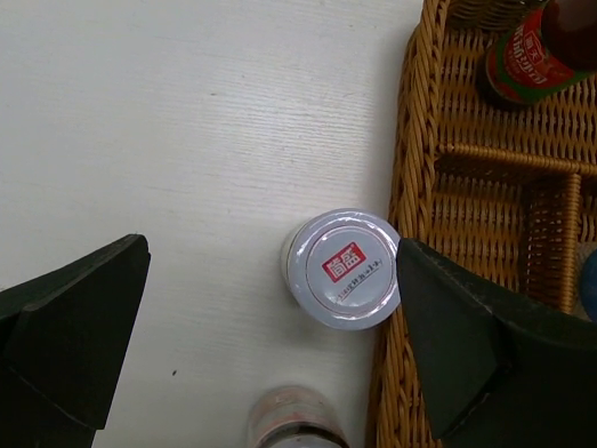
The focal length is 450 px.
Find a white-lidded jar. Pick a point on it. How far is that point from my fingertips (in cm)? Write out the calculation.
Where the fingertips would meet: pixel (269, 247), depth ≈ 14.9 cm
White-lidded jar: pixel (338, 260), depth ≈ 22.4 cm
Forward = object depth − fingertip depth = 22.4 − 14.9 = 7.5 cm
Right of the fingertips ≈ 3.2 cm
Down from the fingertips ≈ 1.5 cm
Straight-line distance = √(forward² + right² + down²) = √(7.5² + 3.2² + 1.5²) = 8.3 cm
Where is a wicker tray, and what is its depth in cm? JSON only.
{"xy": [501, 191], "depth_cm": 32.5}
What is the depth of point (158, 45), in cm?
32.7
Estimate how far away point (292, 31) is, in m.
0.335
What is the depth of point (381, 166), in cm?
32.7
